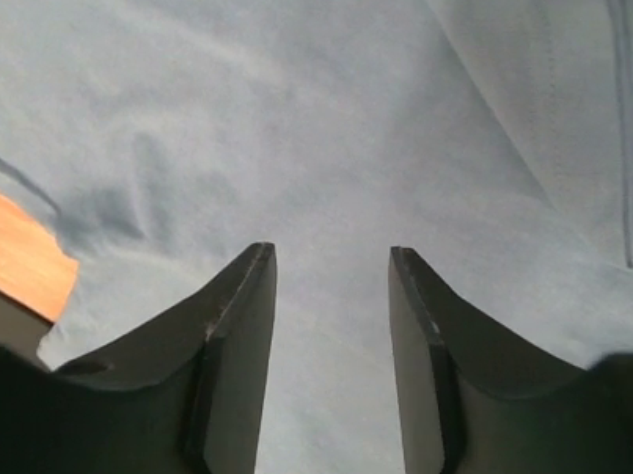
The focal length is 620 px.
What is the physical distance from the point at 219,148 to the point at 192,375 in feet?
0.58

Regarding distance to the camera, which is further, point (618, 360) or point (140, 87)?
point (140, 87)

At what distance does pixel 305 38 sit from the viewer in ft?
0.67

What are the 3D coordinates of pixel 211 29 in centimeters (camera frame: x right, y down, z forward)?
(-3.8, -7.5, 21.8)

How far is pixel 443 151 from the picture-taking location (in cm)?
20.3

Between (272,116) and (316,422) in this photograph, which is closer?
(272,116)

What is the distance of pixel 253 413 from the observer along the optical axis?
105 mm

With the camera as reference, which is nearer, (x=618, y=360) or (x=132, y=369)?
(x=618, y=360)

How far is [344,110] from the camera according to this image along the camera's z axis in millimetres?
212

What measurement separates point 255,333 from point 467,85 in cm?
11.8

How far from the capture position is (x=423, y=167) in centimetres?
20.9

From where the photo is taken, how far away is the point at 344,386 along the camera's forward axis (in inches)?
10.86

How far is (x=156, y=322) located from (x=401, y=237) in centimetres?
14.2

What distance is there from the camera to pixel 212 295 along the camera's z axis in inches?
4.27

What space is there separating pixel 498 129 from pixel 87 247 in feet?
0.67

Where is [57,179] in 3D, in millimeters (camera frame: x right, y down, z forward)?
(-123, -27, 294)

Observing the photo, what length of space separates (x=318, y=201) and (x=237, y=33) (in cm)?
6.8

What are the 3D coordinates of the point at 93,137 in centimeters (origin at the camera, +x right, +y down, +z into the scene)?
(-9.8, -4.4, 27.0)

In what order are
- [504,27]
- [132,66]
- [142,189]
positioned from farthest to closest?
[142,189] > [132,66] > [504,27]

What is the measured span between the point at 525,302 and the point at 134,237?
172 mm

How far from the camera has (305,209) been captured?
23.9 centimetres

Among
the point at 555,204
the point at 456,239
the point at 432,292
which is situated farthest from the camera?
the point at 456,239

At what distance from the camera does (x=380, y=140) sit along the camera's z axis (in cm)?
21.1
